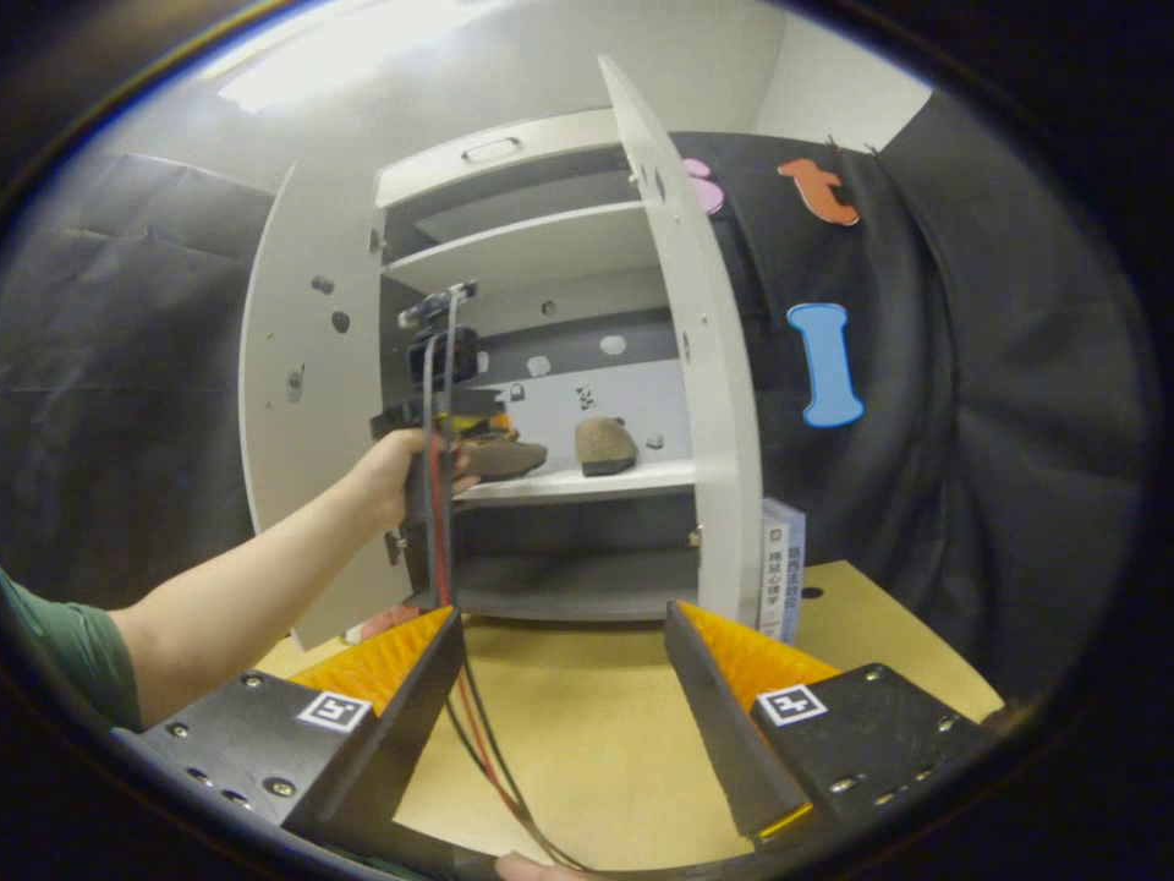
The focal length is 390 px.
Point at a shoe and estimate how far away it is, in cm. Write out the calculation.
Location: (604, 444)
Endpoints: (577, 449), (635, 443)
Size in the image = sqrt((635 - 577)**2 + (449 - 443)**2) = 58 px
Physical size ~ 8.9 cm
Depth = focal length * physical size / size in the image = 390 * 8.9 / 58 = 59.8 cm
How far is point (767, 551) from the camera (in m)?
0.466
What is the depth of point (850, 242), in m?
0.648
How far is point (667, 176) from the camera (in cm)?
22.8
